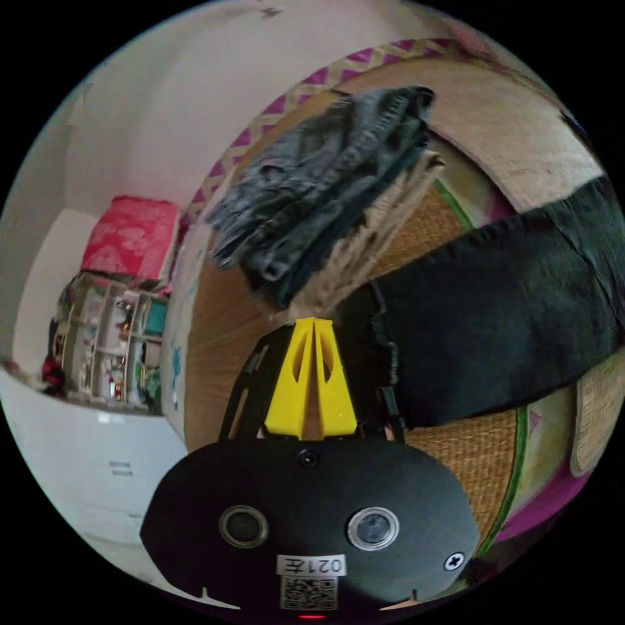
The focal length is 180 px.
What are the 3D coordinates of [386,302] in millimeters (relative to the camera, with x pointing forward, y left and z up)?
(221, -89, 20)

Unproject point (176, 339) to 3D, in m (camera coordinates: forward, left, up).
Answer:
(1.048, 0.959, -0.148)

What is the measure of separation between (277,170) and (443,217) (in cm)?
28.5

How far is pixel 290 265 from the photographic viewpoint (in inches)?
9.17

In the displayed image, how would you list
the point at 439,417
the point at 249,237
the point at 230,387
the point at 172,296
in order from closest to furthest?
the point at 439,417 < the point at 249,237 < the point at 230,387 < the point at 172,296

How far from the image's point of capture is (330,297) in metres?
0.270

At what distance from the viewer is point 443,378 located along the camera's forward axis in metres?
0.164

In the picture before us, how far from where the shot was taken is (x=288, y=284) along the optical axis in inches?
10.83

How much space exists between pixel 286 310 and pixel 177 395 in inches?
43.12

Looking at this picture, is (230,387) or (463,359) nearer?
(463,359)

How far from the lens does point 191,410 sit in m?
0.661

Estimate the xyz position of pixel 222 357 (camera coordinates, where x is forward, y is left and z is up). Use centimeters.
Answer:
(51.9, 29.0, -12.3)

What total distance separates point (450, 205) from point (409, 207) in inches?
2.52

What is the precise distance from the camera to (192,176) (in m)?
1.314

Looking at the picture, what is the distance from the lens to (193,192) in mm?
1491

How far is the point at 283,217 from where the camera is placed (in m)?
0.193

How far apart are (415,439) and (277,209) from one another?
1.037 feet

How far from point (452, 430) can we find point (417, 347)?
111 millimetres

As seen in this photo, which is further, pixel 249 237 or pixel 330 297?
pixel 330 297

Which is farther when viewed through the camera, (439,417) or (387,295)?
(387,295)

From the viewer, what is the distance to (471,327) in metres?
0.157

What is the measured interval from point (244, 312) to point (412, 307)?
0.409 m

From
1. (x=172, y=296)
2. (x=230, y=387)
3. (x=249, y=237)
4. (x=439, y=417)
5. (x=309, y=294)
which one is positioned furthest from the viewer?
(x=172, y=296)
